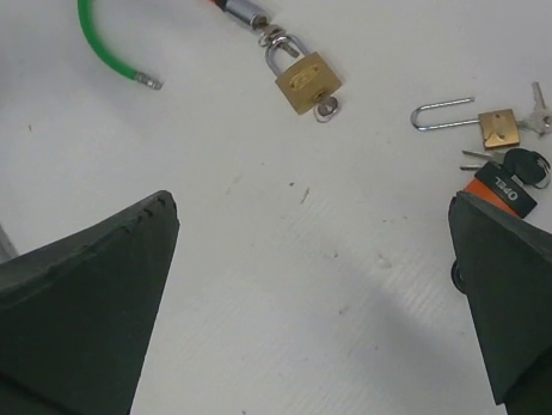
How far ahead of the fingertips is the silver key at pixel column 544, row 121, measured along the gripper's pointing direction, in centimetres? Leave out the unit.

16.1

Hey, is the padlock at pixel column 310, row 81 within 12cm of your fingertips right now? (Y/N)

N

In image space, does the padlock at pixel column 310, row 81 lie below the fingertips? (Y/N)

N

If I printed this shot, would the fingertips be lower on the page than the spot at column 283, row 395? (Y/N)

N

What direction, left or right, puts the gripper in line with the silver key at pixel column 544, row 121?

right

